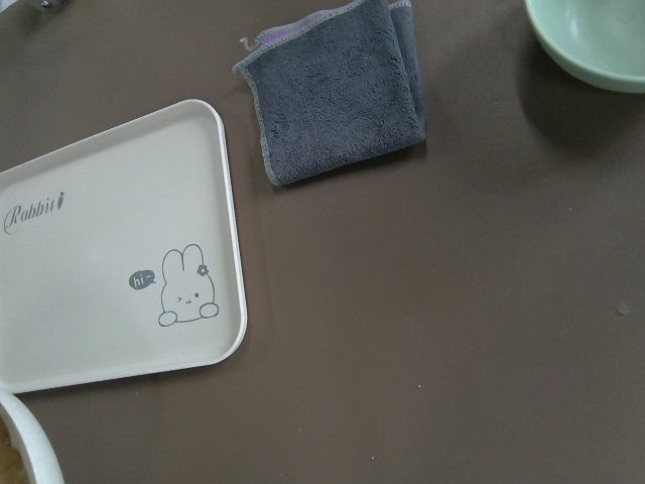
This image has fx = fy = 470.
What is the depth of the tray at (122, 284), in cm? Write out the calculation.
Actual size: about 22.3 cm
Edge pixels: (96, 135), (127, 375)
Size in pixels = sqrt((127 - 96)^2 + (375 - 135)^2) = 242 px
Distance from the camera = focal length * actual size / size in pixels = 470 * 22.3 / 242 = 43.3 cm
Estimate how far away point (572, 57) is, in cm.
24.9
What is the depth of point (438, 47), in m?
0.336
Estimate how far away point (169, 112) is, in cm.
41.2
